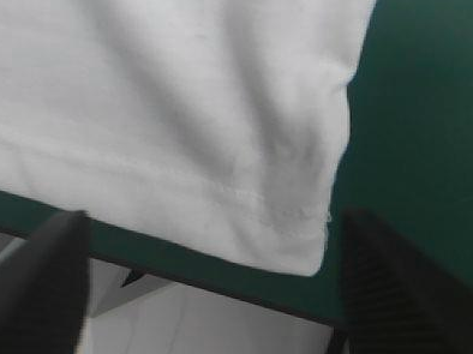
In the wrist camera view, aligning the jaws with the T-shirt at pixel 112,28 takes a move of 2.6 centimetres left and 3.4 centimetres up.
The forward offset of the T-shirt at pixel 112,28 from the gripper's fingertips along the approach axis is 5.5 centimetres.
